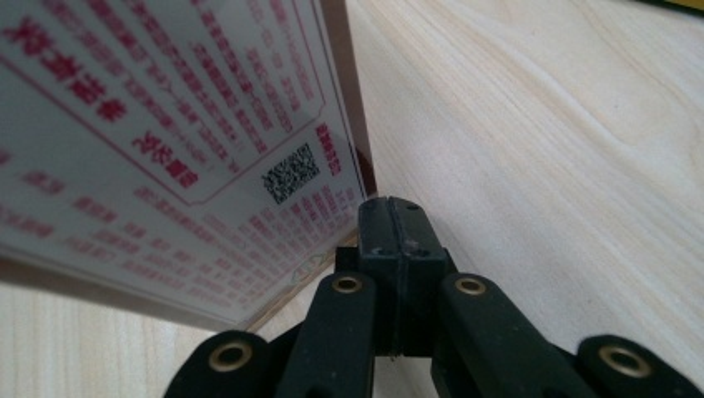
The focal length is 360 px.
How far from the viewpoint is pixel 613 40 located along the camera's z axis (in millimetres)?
143

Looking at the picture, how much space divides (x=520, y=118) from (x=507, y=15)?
0.056m

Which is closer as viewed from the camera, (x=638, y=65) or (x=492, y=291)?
(x=492, y=291)

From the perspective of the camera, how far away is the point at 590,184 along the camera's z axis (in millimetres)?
120

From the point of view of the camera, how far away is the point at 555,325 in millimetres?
104

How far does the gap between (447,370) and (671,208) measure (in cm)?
9.8

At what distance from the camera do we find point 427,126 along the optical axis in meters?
0.140

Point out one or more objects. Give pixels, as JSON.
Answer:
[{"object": "QR code", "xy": [291, 174]}]

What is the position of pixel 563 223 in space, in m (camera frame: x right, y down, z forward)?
(0.069, 0.007, 0.116)

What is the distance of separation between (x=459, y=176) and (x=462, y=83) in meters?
0.043

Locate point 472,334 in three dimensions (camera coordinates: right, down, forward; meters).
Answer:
(0.019, 0.021, 0.057)

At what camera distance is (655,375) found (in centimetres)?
5.1

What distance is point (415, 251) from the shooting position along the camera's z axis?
0.075m

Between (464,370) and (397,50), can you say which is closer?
(464,370)

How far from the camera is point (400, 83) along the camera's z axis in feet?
0.499

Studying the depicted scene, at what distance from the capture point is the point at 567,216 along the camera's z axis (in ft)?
0.384

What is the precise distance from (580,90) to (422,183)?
0.071 metres

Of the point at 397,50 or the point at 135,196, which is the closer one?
the point at 135,196
